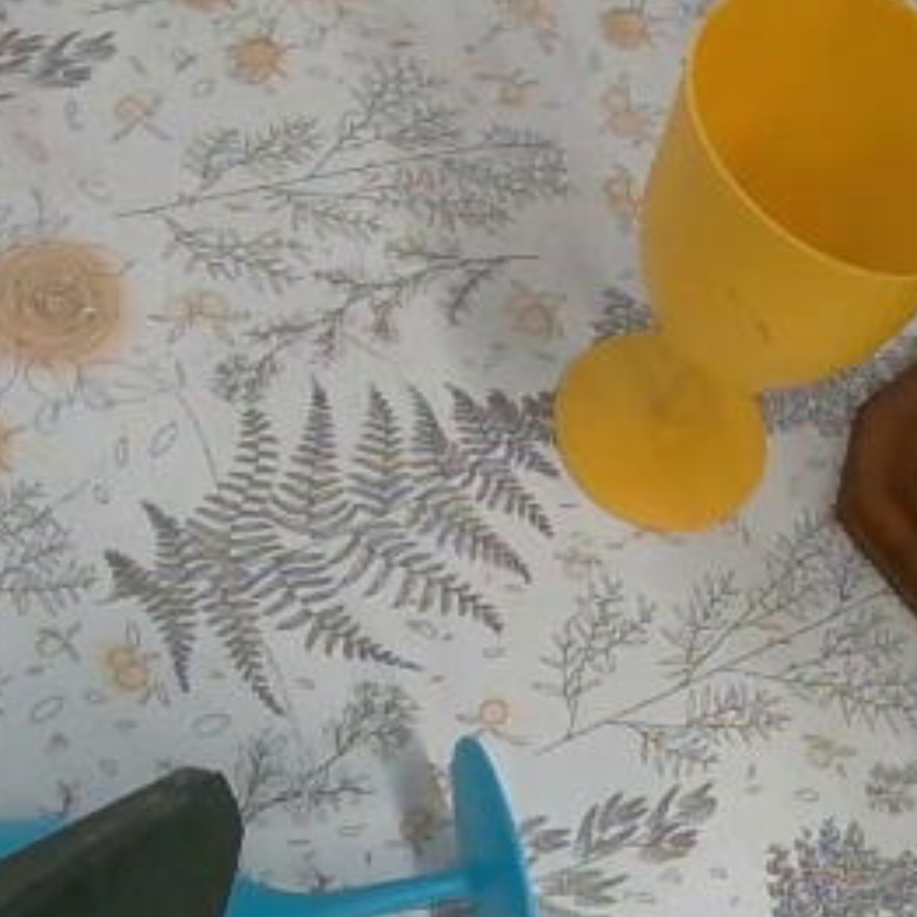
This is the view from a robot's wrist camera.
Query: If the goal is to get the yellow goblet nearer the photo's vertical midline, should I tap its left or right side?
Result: right
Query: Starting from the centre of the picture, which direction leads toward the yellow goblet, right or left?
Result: right
